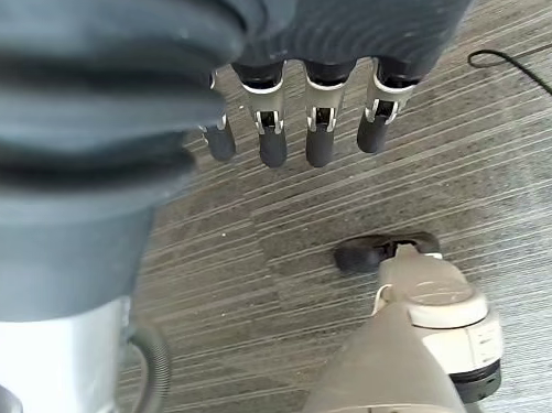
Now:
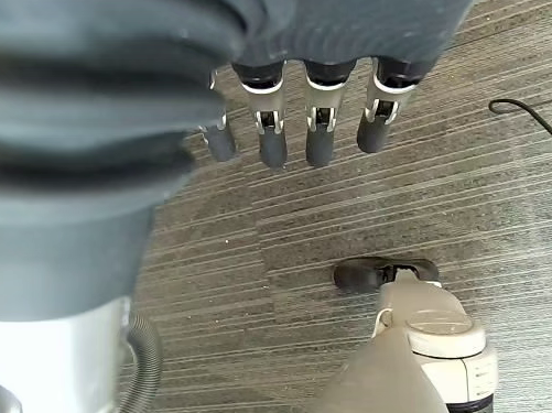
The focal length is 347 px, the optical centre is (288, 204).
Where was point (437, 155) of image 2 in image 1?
[427, 126]
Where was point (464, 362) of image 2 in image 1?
[466, 331]
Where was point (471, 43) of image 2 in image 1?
hidden
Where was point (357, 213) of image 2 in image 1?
[351, 192]
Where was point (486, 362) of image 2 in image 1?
[489, 329]
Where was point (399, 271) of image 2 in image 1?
[399, 247]
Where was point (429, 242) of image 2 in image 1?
[426, 215]
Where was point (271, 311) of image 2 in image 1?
[276, 299]
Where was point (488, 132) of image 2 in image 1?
[478, 96]
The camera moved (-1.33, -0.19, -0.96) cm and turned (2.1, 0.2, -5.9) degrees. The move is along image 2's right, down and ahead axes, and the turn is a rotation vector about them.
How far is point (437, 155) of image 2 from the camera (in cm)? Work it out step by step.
Same point in image 1: (427, 126)
Lens distortion: small
Corrected for the turn = (427, 126) rotated by (-2.1, -0.2, 5.9) degrees = (431, 154)
Parallax in x = 431 − 437 = -6 px, too small to triangulate
Depth by eye ≈ 61.1 cm
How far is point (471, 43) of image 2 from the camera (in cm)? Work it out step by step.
Same point in image 1: hidden, so can't triangulate
Depth by eye ≈ 58.7 cm
